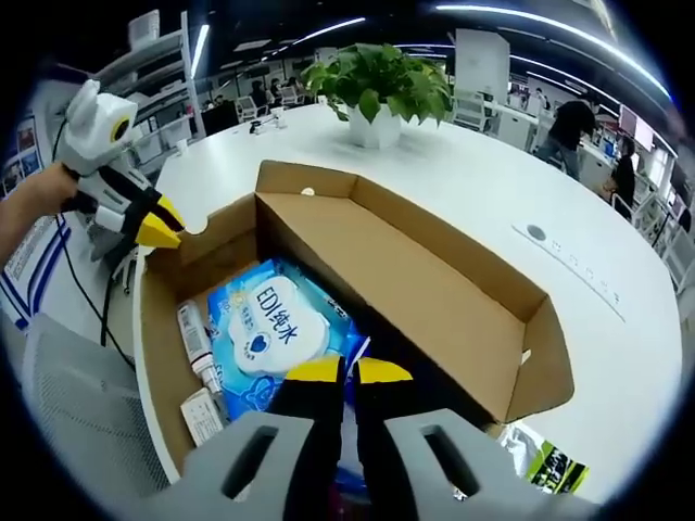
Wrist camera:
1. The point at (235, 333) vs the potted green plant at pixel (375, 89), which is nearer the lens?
I'd say the point at (235, 333).
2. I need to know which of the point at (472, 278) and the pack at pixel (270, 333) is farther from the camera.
The point at (472, 278) is further.
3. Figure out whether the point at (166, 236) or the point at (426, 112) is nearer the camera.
the point at (166, 236)
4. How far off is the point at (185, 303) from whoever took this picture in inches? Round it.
8 inches, roughly.
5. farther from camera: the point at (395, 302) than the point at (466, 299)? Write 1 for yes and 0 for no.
0
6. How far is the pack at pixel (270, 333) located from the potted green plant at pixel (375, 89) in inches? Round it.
It's about 20 inches.
